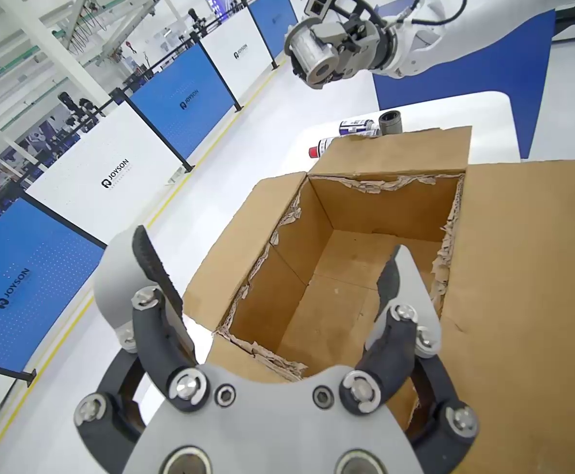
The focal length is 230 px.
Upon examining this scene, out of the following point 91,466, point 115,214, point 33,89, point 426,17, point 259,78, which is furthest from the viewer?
point 33,89

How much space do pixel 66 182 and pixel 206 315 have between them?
271.6 centimetres

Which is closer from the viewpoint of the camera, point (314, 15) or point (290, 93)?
point (314, 15)

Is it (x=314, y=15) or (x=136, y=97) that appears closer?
(x=314, y=15)

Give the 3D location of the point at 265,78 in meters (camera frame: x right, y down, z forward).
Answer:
(-0.411, -2.999, 4.271)

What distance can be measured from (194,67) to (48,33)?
5.192 feet

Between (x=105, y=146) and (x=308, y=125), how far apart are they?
2.162m

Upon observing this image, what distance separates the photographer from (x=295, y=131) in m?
2.482

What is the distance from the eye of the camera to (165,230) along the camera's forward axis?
237.0cm

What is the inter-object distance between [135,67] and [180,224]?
735.3 centimetres

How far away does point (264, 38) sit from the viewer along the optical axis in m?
3.837

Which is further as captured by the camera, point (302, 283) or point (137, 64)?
point (137, 64)

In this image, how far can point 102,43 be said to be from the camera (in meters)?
5.825

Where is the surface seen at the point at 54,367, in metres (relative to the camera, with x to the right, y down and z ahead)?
(-2.033, 1.149, 1.757)

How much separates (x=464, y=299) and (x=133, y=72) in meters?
9.462

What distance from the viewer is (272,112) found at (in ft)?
10.321

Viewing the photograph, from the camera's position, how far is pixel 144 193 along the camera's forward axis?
262.9 centimetres

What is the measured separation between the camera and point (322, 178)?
39.8 cm

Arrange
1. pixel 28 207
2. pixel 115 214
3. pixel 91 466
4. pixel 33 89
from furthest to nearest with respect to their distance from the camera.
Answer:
pixel 33 89
pixel 115 214
pixel 28 207
pixel 91 466

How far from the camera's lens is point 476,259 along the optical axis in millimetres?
219

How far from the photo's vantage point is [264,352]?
0.259m

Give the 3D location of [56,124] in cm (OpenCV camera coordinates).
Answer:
(-737.8, -362.7, 647.0)

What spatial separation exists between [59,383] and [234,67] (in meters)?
4.379
